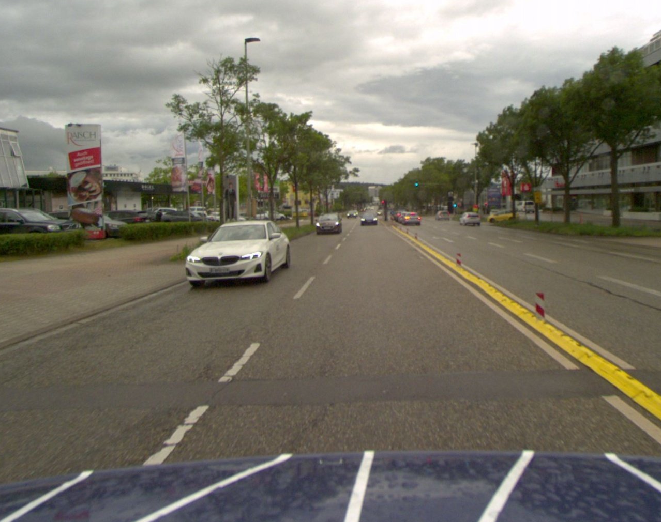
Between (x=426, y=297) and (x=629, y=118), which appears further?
(x=629, y=118)

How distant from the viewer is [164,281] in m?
12.7

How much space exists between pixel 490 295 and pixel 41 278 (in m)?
11.1

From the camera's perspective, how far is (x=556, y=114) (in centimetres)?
2977

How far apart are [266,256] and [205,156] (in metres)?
24.1

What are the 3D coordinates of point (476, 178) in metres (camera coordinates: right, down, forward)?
(20.85, -11.67, 63.78)

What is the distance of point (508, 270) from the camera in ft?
40.6

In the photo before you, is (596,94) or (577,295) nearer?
(577,295)

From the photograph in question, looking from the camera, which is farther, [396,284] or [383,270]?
[383,270]

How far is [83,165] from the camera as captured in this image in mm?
22857

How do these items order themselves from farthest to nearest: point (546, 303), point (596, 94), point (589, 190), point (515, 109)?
1. point (589, 190)
2. point (515, 109)
3. point (596, 94)
4. point (546, 303)

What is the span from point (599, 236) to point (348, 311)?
24077 millimetres

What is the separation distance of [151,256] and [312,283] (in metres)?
9.73

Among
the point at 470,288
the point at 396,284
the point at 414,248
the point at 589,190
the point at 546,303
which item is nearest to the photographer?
the point at 546,303

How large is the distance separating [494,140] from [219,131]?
30.3 meters

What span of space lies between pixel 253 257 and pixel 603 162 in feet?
197

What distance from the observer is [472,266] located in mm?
13274

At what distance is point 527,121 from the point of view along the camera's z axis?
31.2 m

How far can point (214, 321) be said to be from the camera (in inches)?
315

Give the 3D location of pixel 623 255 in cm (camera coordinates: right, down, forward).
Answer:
(1071, -21, 1625)

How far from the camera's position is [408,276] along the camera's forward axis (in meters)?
11.7

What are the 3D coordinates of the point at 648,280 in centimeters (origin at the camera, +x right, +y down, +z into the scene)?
(749, 45, 1047)

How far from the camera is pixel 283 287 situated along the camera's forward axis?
11.3m
